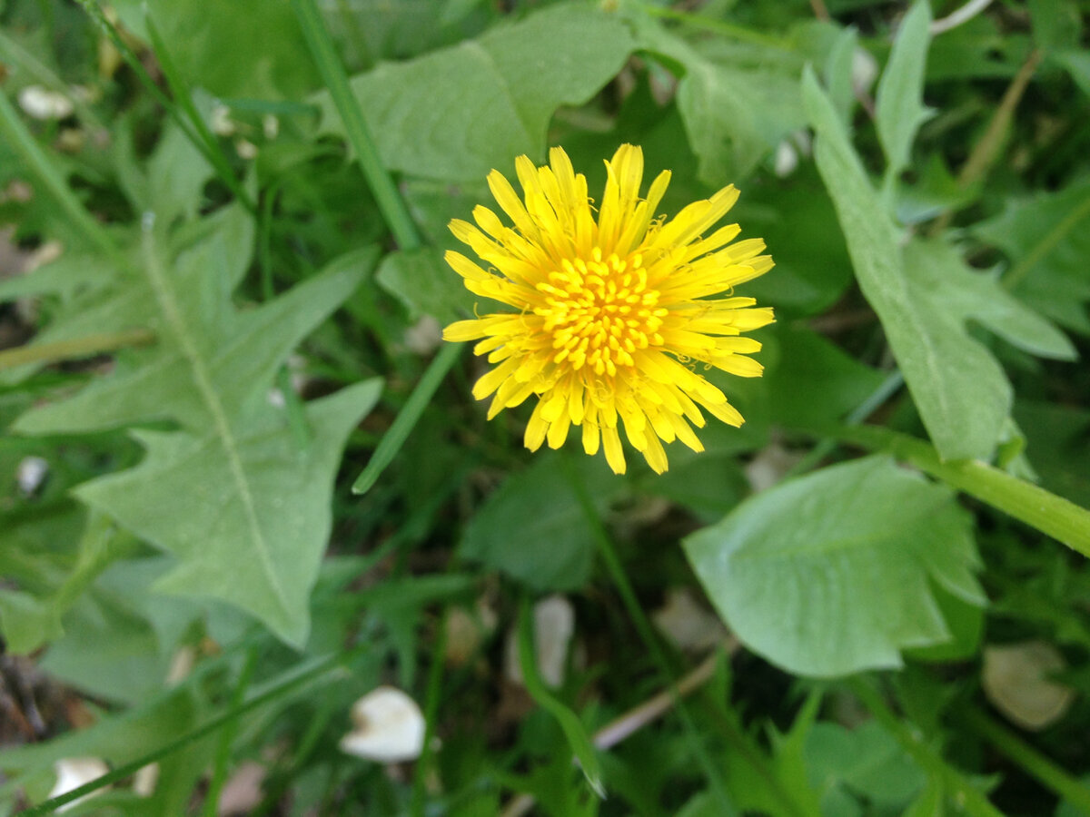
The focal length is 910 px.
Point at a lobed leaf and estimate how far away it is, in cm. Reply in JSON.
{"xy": [839, 566], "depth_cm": 12.5}
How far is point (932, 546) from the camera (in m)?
0.121
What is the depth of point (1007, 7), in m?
0.170
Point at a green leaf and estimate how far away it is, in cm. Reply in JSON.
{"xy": [220, 424], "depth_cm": 13.0}
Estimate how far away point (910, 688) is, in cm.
15.2
